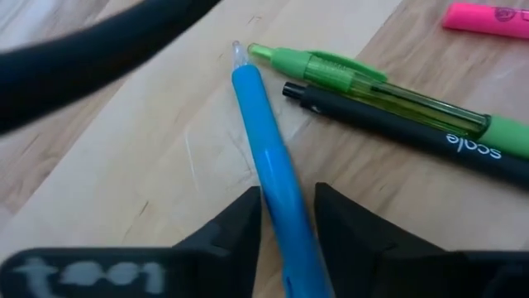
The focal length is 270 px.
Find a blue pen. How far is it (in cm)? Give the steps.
Pixel: (306, 282)
Endpoints: (258, 176), (291, 166)
Apparent size = √((291 - 258)² + (176 - 166)²) = 34 px
Physical size ≈ 1.2 cm
Depth = focal length · physical size / apparent size = 270 · 1.2 / 34 = 9.5 cm
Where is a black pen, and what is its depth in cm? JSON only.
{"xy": [480, 157], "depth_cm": 8.6}
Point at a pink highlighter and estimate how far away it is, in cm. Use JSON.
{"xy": [478, 17], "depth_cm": 9.2}
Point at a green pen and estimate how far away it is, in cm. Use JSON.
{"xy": [342, 74], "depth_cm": 9.5}
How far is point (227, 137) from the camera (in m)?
0.111
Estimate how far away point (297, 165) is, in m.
0.103
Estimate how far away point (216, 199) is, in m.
0.109
